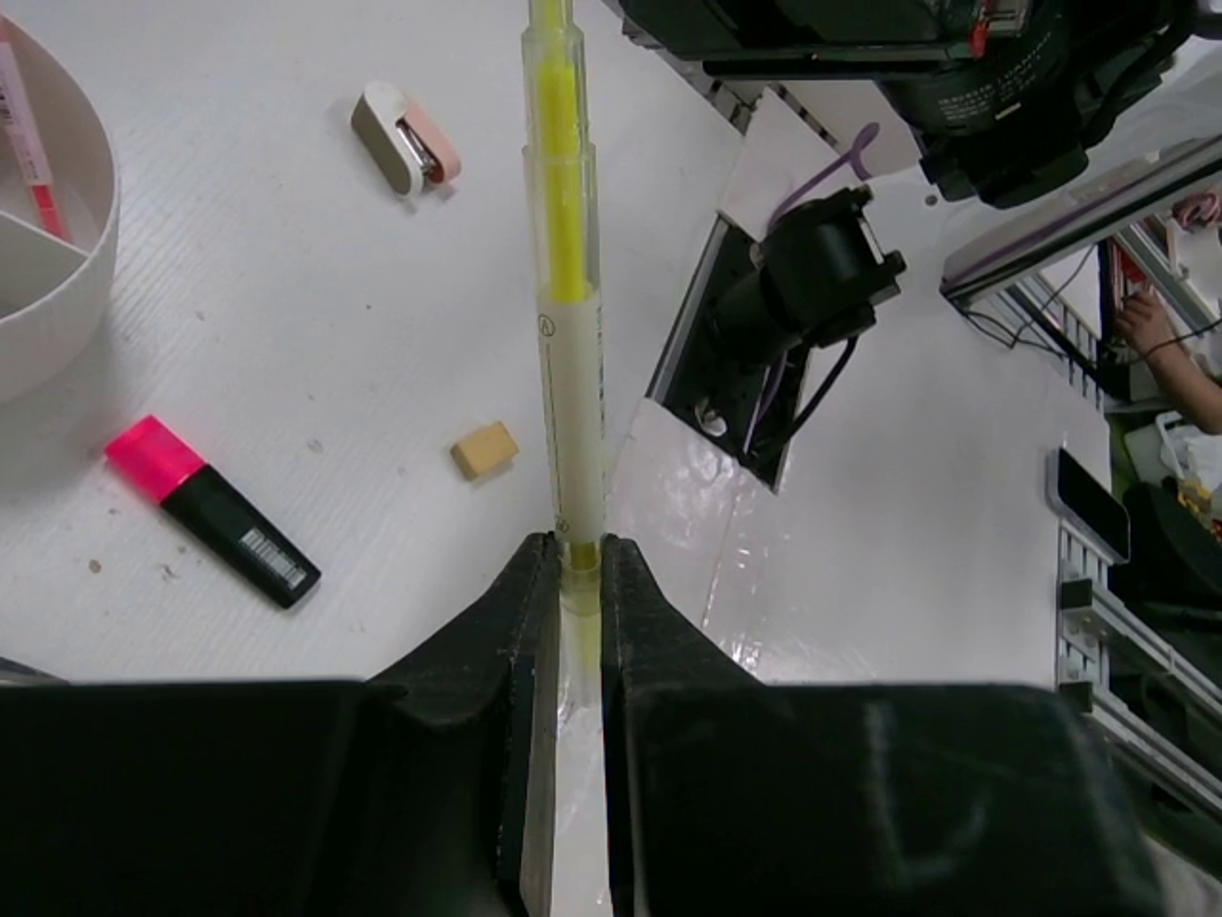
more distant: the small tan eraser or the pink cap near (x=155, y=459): the small tan eraser
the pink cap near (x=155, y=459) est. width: 3.1 cm
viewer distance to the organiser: 26.7 cm
